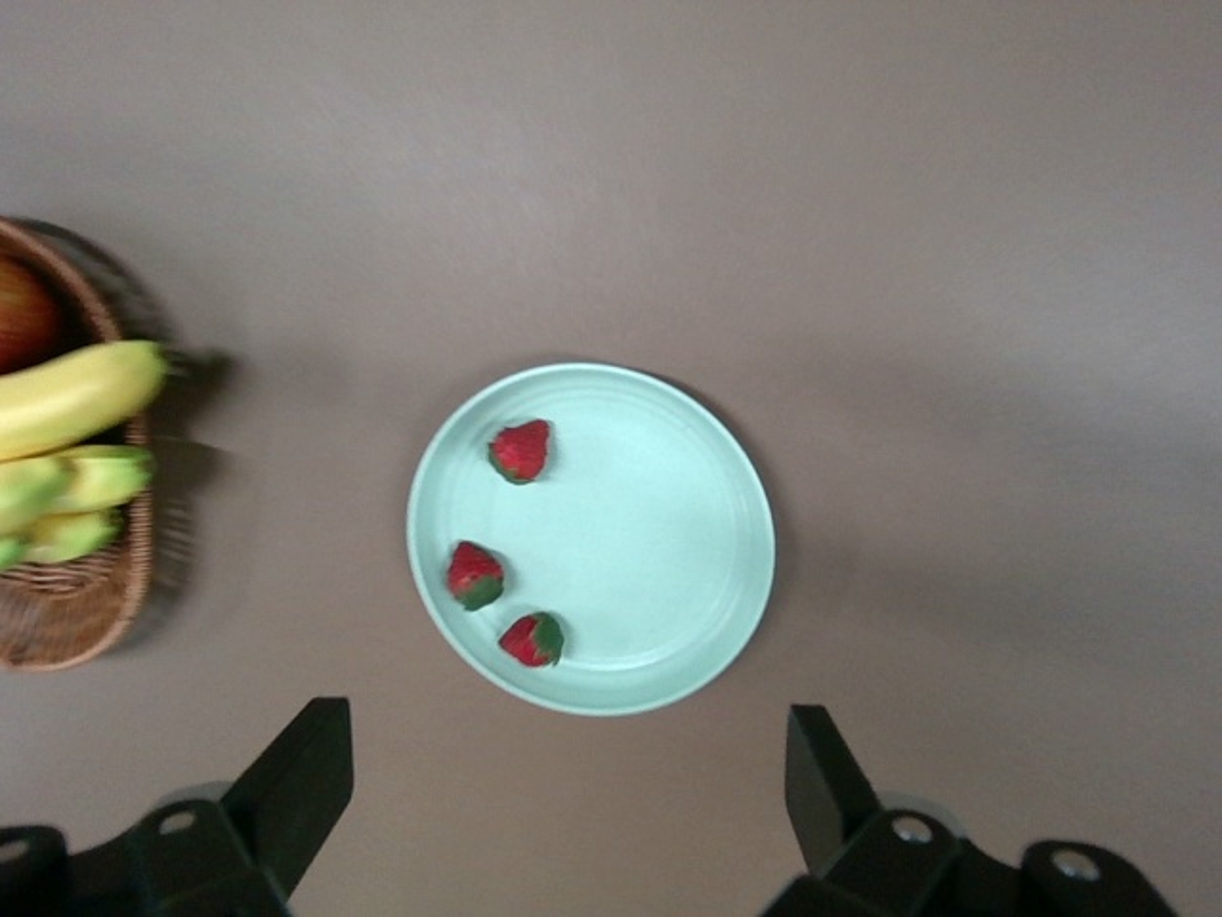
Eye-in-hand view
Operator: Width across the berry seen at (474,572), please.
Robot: 3.4 cm
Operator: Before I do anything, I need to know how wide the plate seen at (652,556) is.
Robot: 19.9 cm
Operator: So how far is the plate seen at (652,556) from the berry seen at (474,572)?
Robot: 9.9 cm
